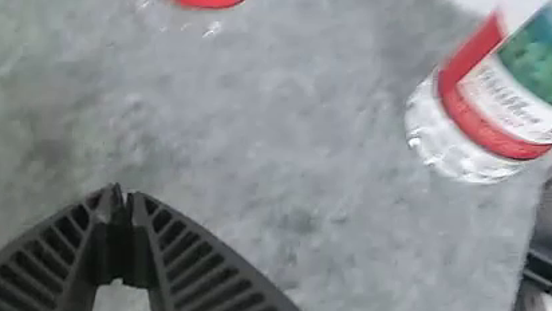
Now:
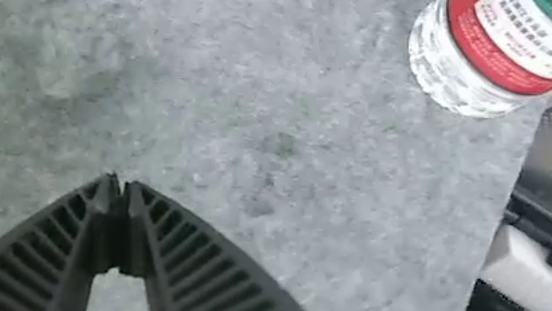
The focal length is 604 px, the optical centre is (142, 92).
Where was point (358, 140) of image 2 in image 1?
[371, 212]
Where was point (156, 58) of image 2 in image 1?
[176, 149]
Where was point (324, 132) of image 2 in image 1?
[339, 207]
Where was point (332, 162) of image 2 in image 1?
[349, 235]
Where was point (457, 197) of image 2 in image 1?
[472, 262]
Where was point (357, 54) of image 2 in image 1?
[359, 134]
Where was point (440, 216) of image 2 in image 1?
[458, 281]
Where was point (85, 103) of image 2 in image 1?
hidden
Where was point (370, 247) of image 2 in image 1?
out of view
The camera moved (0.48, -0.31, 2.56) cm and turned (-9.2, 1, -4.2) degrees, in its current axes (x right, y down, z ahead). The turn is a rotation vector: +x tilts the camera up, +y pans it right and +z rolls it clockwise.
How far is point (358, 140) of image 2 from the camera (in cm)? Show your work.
Same point in image 1: (371, 212)
Lens distortion: small
Corrected for the turn = (371, 212) rotated by (9.2, -1, 4.2) degrees = (349, 129)
Parallax in y = 129 - 140 = -11 px
Pixels from centre = 129 - 92 = 37 px
Depth = (focal length · move down - pixels from centre · move ahead) / parallax = (604 · (-0.31) - 37 · 2.56) / (-11) = (-187.24 - 94.72) / (-11) = -281.96 / (-11) = 25.6 cm
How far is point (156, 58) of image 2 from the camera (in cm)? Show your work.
Same point in image 1: (176, 149)
Lens distortion: small
Corrected for the turn = (176, 149) rotated by (9.2, -1, 4.2) degrees = (165, 54)
Parallax in x = 165 - 156 = 9 px, too small to triangulate
Estimated depth ≈ 26.4 cm
